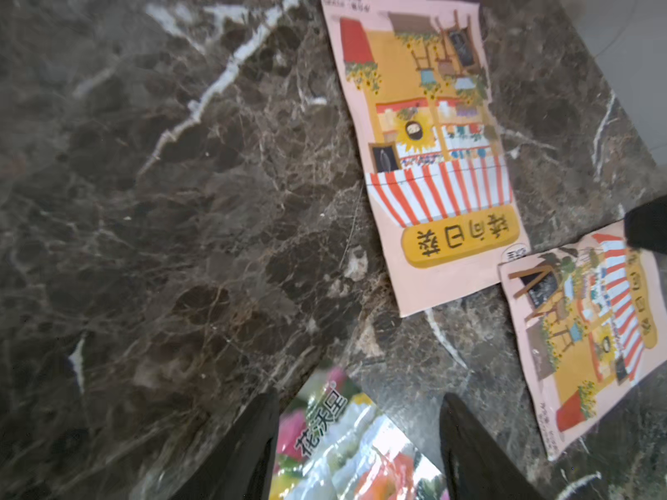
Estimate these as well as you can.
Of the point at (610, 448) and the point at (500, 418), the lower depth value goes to the point at (500, 418).
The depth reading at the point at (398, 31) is 17 centimetres.
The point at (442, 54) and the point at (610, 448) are 27 centimetres apart.
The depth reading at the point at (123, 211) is 12 centimetres.
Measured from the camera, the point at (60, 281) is 11 centimetres away.
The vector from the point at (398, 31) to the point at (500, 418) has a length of 22 centimetres.
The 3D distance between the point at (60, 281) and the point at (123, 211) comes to 3 centimetres.
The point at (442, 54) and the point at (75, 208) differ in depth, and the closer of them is the point at (75, 208).
